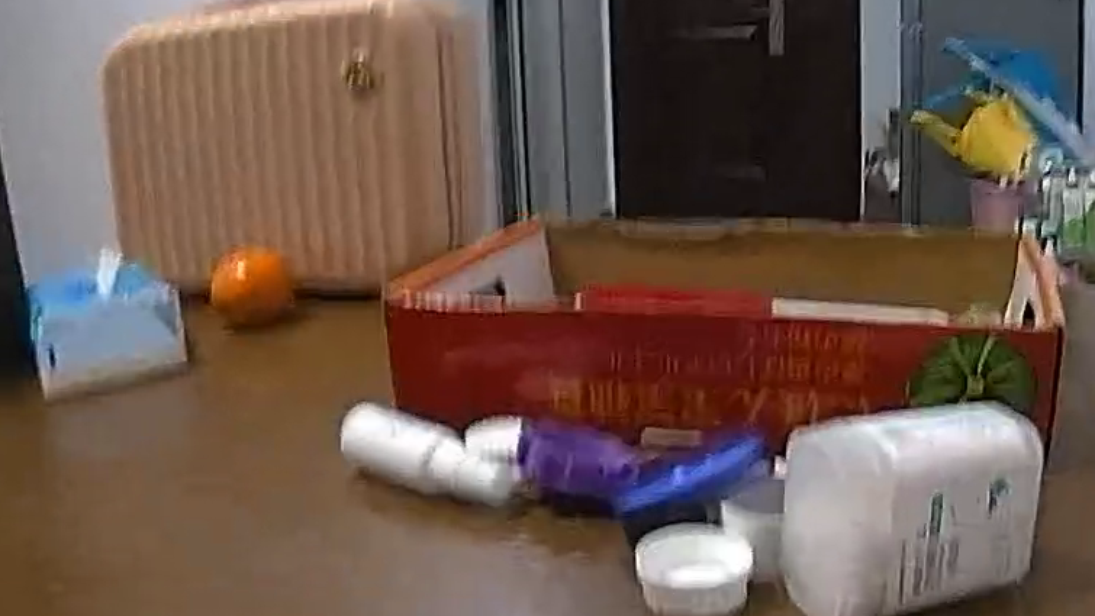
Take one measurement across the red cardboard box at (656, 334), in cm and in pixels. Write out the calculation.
Physical span ≈ 32.4 cm
Edge pixels: (387, 331), (1061, 339)
Apparent span = sqrt((1061 - 387)^2 + (339 - 331)^2) = 674 px
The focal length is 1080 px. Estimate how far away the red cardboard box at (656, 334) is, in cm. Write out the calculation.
Distance = focal length * physical span / apparent span = 1080 * 32.4 / 674 = 51.9 cm
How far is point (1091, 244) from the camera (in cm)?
210.4
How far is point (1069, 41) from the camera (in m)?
2.994
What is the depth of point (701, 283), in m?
0.716
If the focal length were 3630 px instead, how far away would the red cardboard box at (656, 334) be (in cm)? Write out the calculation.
Distance = focal length * physical span / apparent span = 3630 * 32.4 / 674 = 174.5 cm
